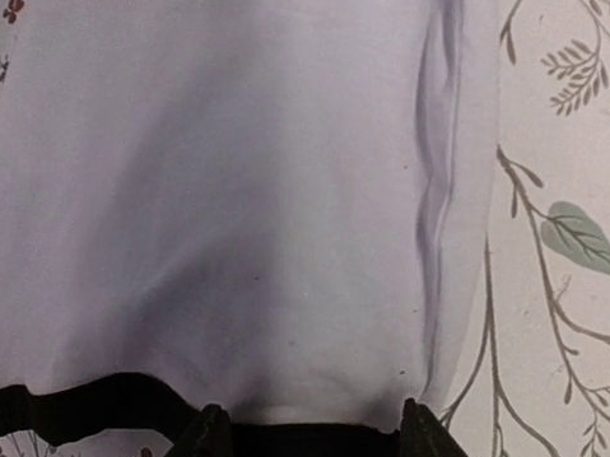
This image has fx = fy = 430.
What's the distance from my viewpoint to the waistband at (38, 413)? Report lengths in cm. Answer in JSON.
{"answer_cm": 12.5}
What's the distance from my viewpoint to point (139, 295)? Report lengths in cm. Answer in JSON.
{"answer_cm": 12.4}
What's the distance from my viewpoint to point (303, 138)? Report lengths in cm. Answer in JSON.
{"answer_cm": 11.5}
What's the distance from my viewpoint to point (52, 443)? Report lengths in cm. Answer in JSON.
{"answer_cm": 12.6}
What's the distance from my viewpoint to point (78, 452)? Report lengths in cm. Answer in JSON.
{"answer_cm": 14.9}
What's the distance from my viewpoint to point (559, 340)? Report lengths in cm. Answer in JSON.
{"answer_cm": 10.8}
